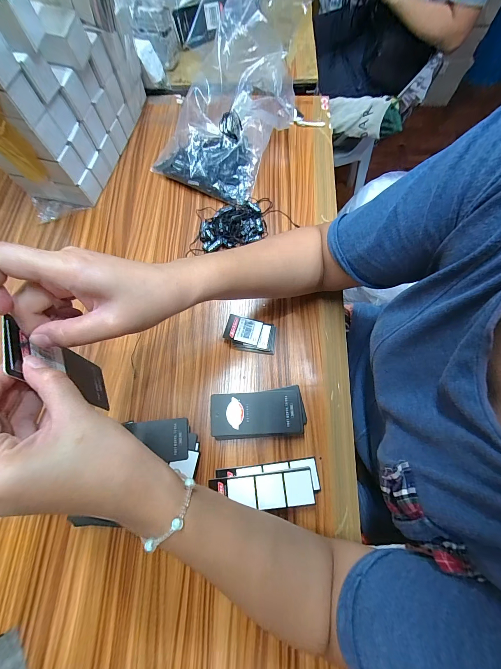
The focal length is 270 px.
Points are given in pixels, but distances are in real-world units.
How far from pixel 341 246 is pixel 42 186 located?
1.572ft

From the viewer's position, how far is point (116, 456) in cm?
16.0

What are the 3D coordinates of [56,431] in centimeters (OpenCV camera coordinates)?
(-11.1, 5.5, 15.4)

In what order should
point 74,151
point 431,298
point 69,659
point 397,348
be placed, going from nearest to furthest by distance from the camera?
point 431,298 < point 397,348 < point 69,659 < point 74,151

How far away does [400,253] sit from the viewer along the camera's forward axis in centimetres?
24.3

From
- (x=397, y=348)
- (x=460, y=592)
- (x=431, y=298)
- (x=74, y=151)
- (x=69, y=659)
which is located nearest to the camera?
(x=460, y=592)

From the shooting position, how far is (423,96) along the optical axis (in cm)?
134.3

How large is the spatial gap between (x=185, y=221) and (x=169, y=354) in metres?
0.227

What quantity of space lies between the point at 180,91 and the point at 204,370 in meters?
0.564

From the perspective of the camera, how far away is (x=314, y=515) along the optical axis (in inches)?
12.31

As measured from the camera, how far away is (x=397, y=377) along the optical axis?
25.6 centimetres

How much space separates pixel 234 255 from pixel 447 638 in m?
0.297

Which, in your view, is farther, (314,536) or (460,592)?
(314,536)

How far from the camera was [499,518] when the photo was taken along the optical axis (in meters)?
0.148

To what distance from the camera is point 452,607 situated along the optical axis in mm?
159

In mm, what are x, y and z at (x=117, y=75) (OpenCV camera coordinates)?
(-220, -427, 444)

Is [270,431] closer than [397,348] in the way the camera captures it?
No

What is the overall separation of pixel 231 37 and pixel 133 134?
0.230 metres

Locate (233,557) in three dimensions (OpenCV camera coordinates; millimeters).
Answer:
(-13, 160, 192)

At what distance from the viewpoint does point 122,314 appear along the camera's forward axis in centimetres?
18.1

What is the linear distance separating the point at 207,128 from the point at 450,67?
2046 millimetres

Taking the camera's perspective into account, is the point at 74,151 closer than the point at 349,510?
No

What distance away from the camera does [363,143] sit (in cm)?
106.0
